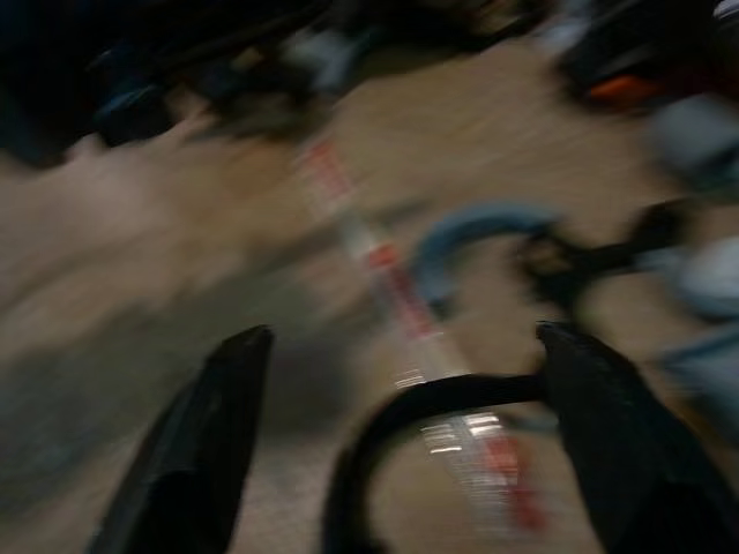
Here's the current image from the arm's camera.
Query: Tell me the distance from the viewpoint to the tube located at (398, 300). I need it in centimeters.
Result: Its depth is about 18.5 cm.
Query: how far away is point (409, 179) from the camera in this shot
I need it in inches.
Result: 9.9 in.
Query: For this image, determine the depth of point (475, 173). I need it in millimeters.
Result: Approximately 249 mm.
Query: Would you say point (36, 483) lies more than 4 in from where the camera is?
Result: yes
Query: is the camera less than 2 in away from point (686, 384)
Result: no
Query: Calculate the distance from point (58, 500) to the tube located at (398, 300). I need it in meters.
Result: Estimated: 0.128 m.
